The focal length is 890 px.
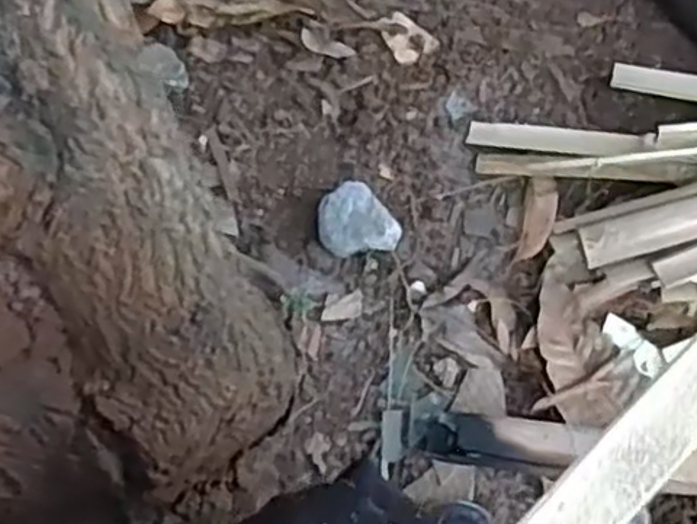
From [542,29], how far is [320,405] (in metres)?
0.485

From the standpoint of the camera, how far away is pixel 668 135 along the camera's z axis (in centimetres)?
76.4

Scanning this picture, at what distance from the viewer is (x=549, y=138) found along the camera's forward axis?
0.923 metres

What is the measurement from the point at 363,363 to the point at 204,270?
0.284 meters

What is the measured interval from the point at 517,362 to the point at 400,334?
0.376 ft

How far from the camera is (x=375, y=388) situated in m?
0.851

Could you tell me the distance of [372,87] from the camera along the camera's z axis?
0.978m

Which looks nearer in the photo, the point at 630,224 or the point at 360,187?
the point at 630,224

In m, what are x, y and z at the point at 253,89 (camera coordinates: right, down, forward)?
(-0.103, -0.195, 1.024)

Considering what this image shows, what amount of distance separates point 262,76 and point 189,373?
1.539ft

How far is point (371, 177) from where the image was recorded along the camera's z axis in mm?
939

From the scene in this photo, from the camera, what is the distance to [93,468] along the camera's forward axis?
0.655 m

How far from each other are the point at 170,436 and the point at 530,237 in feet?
1.313

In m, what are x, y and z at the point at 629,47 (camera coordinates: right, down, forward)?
(0.318, -0.244, 0.963)

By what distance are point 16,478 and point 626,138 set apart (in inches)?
23.89

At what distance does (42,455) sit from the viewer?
2.107 feet

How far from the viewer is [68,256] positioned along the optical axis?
1.774 feet

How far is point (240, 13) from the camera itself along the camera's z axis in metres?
1.021

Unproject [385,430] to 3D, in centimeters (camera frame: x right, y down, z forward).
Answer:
(3.7, 15.0, 82.9)
